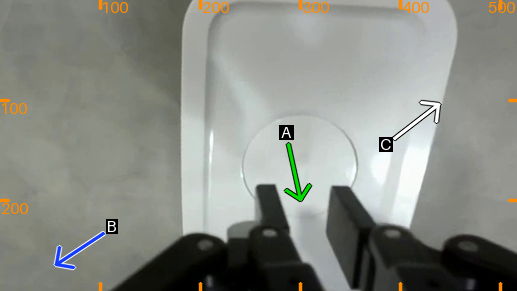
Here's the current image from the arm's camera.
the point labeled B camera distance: 17in
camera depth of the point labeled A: 8in
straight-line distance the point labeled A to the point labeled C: 3in
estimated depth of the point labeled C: 7in
